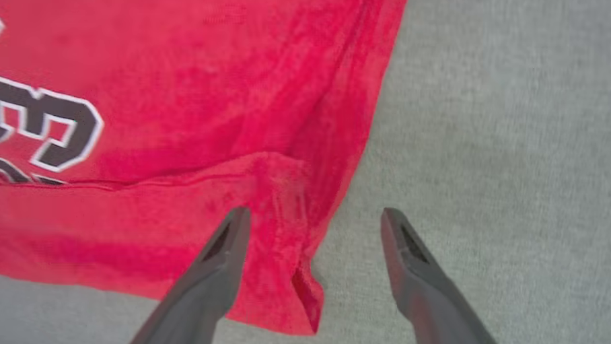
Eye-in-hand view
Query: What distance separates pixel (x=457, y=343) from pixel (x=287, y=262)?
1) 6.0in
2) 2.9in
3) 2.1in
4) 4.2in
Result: 4) 4.2in
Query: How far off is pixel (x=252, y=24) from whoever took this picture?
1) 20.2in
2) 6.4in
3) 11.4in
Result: 2) 6.4in
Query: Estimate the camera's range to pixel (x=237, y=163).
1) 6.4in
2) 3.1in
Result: 1) 6.4in
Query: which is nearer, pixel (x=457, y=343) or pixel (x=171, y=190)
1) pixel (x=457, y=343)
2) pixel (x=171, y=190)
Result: 1) pixel (x=457, y=343)
